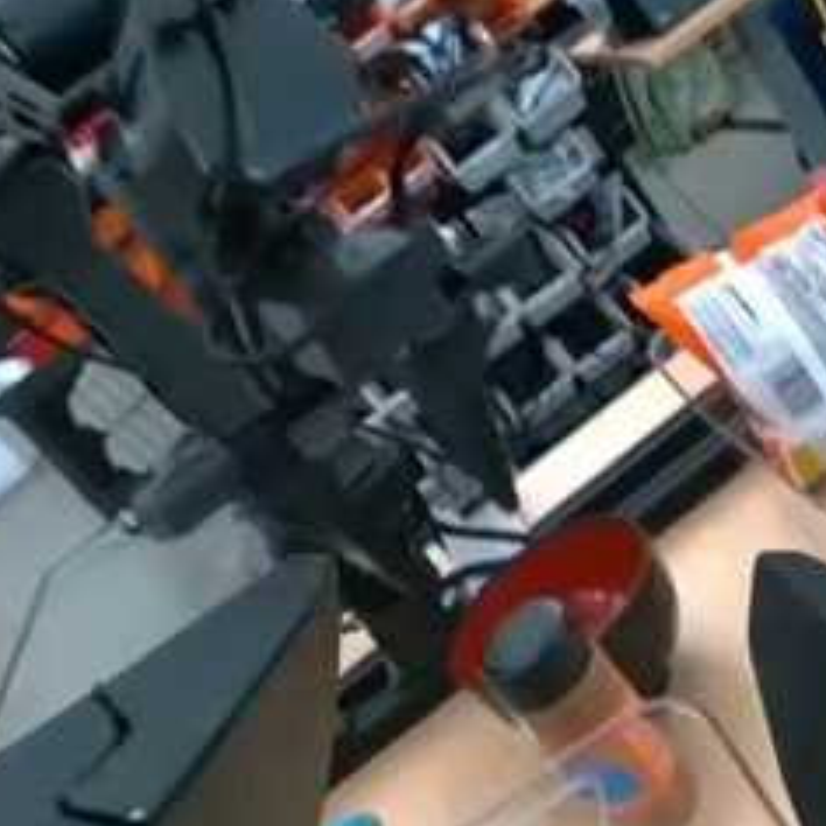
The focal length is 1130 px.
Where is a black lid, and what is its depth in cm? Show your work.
Position in the image: (540, 656)
Edges: (507, 621), (566, 695)
Span in the image = √((566 - 507)² + (695 - 621)²) = 95 px
True span ≈ 3.8 cm
Distance = focal length · true span / span in the image = 1130 · 3.8 / 95 = 45.2 cm
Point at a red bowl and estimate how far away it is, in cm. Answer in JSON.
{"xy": [593, 568], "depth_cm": 56.9}
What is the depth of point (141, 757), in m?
0.07
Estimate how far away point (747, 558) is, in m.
0.58
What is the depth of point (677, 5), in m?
2.11
